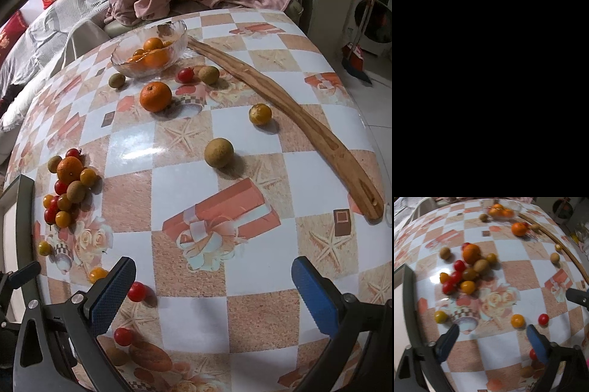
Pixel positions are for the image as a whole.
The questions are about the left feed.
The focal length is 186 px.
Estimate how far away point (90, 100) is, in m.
0.232
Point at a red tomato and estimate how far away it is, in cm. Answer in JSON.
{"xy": [185, 75], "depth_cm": 19.1}
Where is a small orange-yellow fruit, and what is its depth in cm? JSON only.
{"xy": [260, 114], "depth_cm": 15.9}
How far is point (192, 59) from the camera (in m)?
0.214
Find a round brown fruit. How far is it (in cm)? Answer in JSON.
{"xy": [219, 152], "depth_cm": 15.3}
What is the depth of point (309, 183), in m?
0.158
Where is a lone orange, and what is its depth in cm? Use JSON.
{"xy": [156, 96], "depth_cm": 17.3}
